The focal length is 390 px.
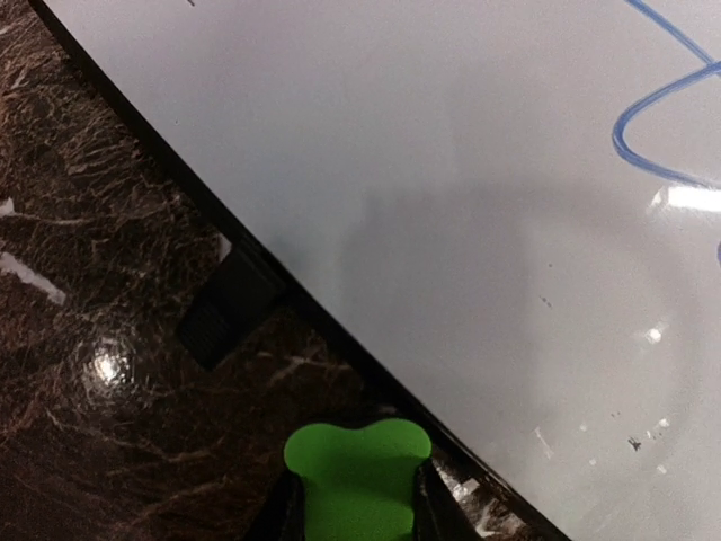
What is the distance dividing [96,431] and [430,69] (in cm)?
16.8

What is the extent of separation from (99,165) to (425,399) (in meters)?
0.125

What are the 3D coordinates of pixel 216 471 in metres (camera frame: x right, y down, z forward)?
(-0.037, 0.056, 0.094)

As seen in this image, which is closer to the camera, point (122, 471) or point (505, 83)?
point (122, 471)

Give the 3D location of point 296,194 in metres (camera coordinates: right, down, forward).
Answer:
(-0.016, -0.023, 0.114)

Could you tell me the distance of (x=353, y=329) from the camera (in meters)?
0.111

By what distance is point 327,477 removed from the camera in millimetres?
82

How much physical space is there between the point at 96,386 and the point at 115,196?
0.056 m

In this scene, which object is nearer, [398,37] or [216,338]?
[216,338]

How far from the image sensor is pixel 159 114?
0.355 feet

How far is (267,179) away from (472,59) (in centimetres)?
10.2

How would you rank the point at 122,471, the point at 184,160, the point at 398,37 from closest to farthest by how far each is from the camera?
1. the point at 122,471
2. the point at 184,160
3. the point at 398,37

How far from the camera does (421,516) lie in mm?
72

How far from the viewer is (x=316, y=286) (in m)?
0.110

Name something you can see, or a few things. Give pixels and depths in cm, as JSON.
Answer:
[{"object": "green eraser", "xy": [355, 479], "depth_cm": 8.1}]

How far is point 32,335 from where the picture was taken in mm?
87

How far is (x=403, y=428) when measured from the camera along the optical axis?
86 mm

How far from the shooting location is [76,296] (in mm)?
93
